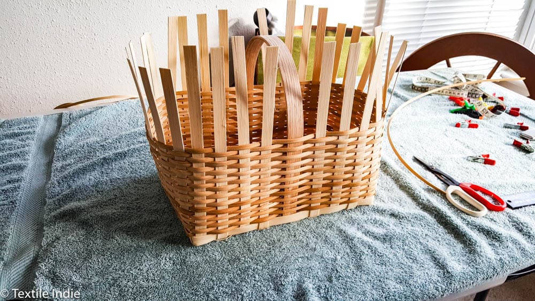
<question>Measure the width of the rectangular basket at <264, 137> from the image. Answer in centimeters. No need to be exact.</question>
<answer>32</answer>
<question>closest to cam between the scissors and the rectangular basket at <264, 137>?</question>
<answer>rectangular basket</answer>
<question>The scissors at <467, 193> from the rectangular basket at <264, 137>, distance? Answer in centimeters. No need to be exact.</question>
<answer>39</answer>
